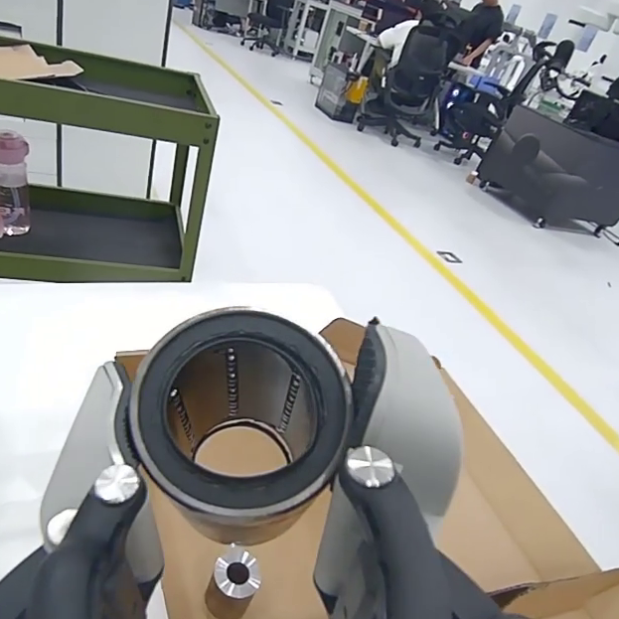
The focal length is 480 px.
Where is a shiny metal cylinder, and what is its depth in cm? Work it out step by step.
Position in the image: (233, 584)
Edge pixels: (211, 574), (255, 595)
Size in pixels = √((255 - 211)² + (595 - 574)²) = 49 px
Real size ≈ 3.7 cm
Distance from the camera = focal length × real size / size in pixels = 480 × 3.7 / 49 = 36.2 cm
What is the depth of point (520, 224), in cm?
288.3
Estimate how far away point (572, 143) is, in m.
2.657
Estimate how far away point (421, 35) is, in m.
3.447
